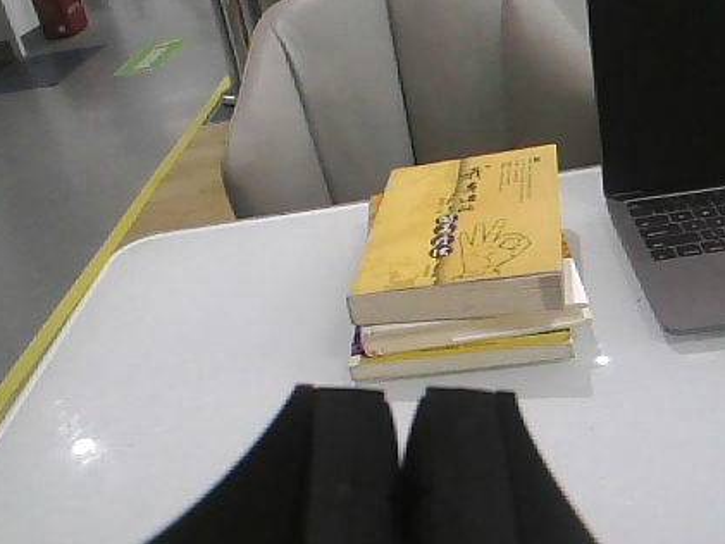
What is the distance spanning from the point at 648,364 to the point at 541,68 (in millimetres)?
562

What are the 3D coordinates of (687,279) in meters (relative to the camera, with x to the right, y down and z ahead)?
(0.236, 0.006, 0.604)

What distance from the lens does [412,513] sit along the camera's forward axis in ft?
0.291

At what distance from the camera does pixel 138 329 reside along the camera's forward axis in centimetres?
72.2

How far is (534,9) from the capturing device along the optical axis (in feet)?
3.378

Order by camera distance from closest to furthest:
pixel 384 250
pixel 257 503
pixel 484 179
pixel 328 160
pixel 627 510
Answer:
pixel 257 503
pixel 627 510
pixel 384 250
pixel 484 179
pixel 328 160

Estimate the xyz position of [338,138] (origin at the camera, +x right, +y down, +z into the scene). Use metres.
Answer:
(-0.031, -0.173, 1.096)

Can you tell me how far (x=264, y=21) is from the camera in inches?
42.81

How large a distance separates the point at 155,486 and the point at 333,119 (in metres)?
0.646

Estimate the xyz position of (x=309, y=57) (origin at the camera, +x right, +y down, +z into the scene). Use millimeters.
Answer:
(-67, -271, 1069)

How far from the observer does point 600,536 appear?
436 mm

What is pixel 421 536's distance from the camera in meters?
0.082

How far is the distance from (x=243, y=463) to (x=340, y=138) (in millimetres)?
1022

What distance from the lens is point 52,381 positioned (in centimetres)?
67.7

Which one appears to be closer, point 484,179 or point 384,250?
point 384,250

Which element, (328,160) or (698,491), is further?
(328,160)

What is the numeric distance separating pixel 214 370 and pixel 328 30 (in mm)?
573

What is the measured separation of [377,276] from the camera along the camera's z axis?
1.927ft

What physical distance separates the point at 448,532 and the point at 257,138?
0.966 metres

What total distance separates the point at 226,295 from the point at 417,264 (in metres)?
0.221

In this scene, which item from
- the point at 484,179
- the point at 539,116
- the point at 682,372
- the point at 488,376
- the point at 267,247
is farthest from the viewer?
the point at 539,116

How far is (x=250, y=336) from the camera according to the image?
676 millimetres

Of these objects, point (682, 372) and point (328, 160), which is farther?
point (328, 160)
